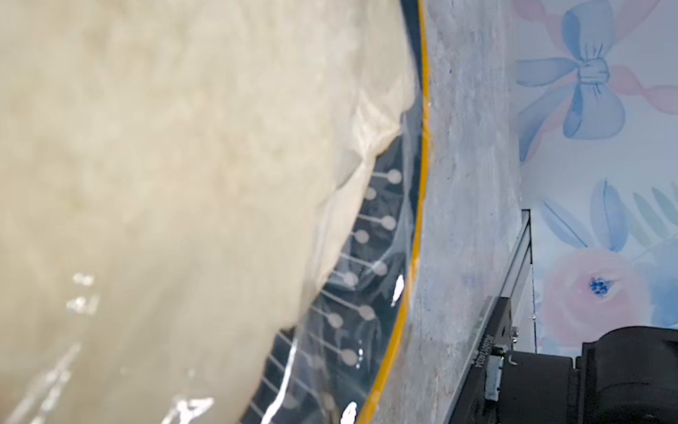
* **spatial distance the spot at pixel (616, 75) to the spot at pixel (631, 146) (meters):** 0.08
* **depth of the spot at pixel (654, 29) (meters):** 0.55
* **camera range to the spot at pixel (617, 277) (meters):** 0.64
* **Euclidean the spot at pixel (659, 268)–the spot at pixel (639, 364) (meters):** 0.33
